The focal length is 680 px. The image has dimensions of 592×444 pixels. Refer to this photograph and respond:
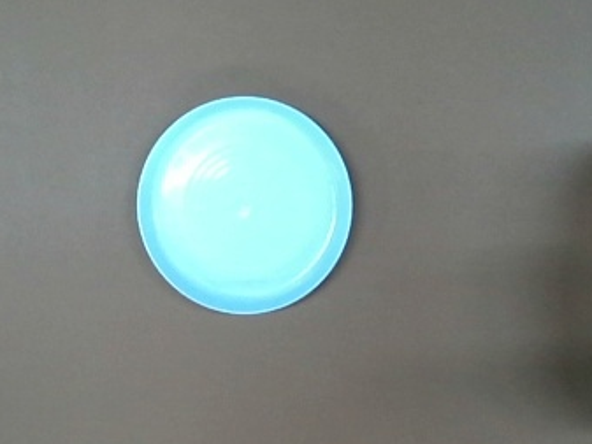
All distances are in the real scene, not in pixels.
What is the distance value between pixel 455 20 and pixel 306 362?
32.0 cm

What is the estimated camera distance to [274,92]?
60.4cm

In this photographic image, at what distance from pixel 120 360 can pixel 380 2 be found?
0.388 m

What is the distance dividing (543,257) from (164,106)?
0.356 metres

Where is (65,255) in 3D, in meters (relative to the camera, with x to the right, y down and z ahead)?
(-0.209, 0.030, 0.610)

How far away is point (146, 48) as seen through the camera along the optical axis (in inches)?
23.86

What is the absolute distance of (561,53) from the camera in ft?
1.959

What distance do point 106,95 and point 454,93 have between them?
0.301m

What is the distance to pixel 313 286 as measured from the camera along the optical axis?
23.36 inches

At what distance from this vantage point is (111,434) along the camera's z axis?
24.09 inches

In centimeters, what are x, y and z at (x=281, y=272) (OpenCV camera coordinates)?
(-1.3, 4.6, 60.0)

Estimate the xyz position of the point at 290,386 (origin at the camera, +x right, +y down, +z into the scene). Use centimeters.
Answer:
(-0.5, 15.0, 60.7)

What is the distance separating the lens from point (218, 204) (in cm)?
60.0

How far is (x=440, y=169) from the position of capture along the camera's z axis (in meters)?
0.601

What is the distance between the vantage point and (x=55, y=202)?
610 mm

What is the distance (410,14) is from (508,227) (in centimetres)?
19.9

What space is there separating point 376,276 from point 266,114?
0.169 meters

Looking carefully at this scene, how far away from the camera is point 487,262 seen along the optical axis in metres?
0.601
